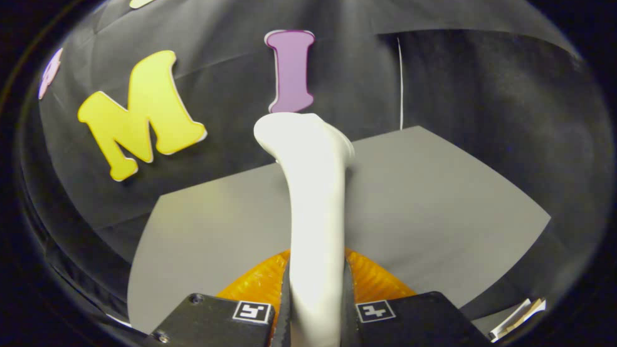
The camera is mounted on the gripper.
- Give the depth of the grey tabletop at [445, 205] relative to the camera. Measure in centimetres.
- About 16.9 cm from the camera.
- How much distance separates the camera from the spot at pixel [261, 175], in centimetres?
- The depth is 29.0 cm.
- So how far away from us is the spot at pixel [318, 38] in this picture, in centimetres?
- I'd estimate 45.9 cm.
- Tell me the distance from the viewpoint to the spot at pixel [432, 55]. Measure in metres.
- That's 0.352 m.
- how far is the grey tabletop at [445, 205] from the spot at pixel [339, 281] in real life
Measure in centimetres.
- It's about 14.4 cm.
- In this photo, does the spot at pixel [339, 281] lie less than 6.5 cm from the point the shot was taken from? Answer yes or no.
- no
